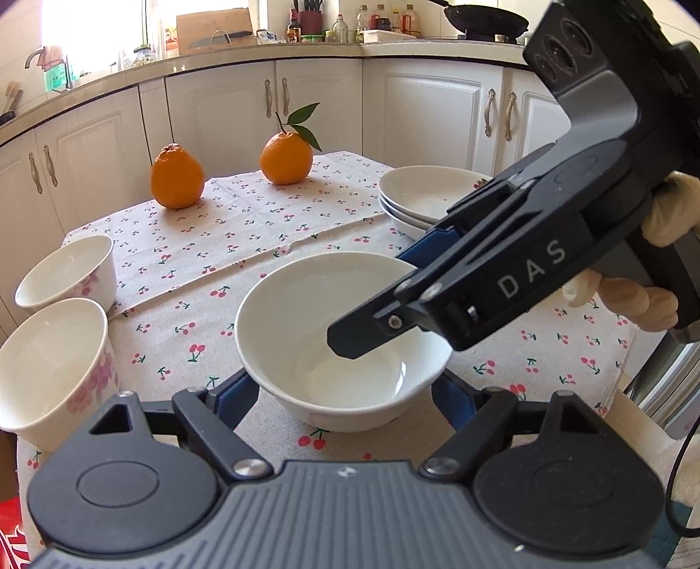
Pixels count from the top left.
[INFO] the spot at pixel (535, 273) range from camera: 2.9 inches.
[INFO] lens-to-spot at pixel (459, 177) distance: 15.5 inches.
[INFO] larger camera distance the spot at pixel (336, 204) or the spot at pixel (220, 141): The spot at pixel (220, 141).
